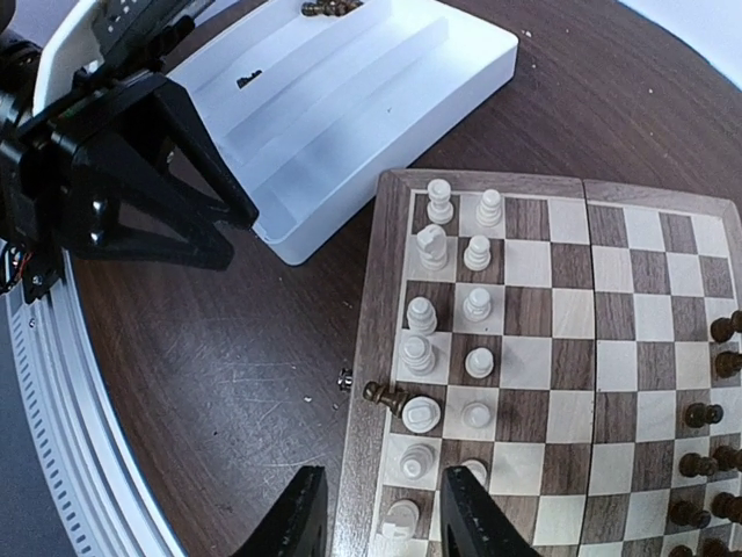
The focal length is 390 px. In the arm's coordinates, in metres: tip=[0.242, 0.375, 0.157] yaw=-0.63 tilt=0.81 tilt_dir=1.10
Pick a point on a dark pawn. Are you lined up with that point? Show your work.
Dark pawn: at (699, 414)
Going straight down, the gripper lands at: (413, 460)
Offset right in the image ~ 0.172 m
Offset up in the image ~ 0.000 m
Image right, in the arm's axes = (cos(yaw), sin(yaw)) = (cos(-0.63), sin(-0.63)) = (0.808, -0.589)
Image up, in the arm's axes = (-sin(yaw), cos(yaw)) = (0.589, 0.808)
Move = offset right * image right + offset up * image up = 0.172 * (0.808, -0.589) + 0.000 * (0.589, 0.808) = (0.139, -0.101) m
Goal = tip + move = (0.242, 0.375) + (0.139, -0.101) = (0.381, 0.274) m
Length of the move = sqrt(0.139**2 + (-0.101)**2) = 0.172 m
Lined up (within 0.02 m)? 0.172 >= 0.02, so no
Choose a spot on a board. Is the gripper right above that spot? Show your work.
Board: at (609, 279)
Going straight down, the gripper lands at: (413, 460)
Offset right in the image ~ 0.126 m
Offset up in the image ~ 0.094 m
Image right, in the arm's axes = (cos(yaw), sin(yaw)) = (cos(-0.63), sin(-0.63)) = (0.808, -0.589)
Image up, in the arm's axes = (-sin(yaw), cos(yaw)) = (0.589, 0.808)
Move = offset right * image right + offset up * image up = 0.126 * (0.808, -0.589) + 0.094 * (0.589, 0.808) = (0.157, 0.002) m
Goal = tip + move = (0.242, 0.375) + (0.157, 0.002) = (0.399, 0.377) m
Length of the move = sqrt(0.157**2 + 0.002**2) = 0.157 m
Lined up (within 0.02 m)? 0.157 >= 0.02, so no
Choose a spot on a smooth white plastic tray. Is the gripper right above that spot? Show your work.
Smooth white plastic tray: at (356, 92)
Going straight down, the gripper lands at: (413, 460)
Offset right in the image ~ -0.037 m
Offset up in the image ~ 0.280 m
Image right, in the arm's axes = (cos(yaw), sin(yaw)) = (cos(-0.63), sin(-0.63)) = (0.808, -0.589)
Image up, in the arm's axes = (-sin(yaw), cos(yaw)) = (0.589, 0.808)
Move = offset right * image right + offset up * image up = -0.037 * (0.808, -0.589) + 0.280 * (0.589, 0.808) = (0.135, 0.248) m
Goal = tip + move = (0.242, 0.375) + (0.135, 0.248) = (0.377, 0.623) m
Length of the move = sqrt(0.135**2 + 0.248**2) = 0.282 m
Lined up (within 0.02 m)? 0.282 >= 0.02, so no
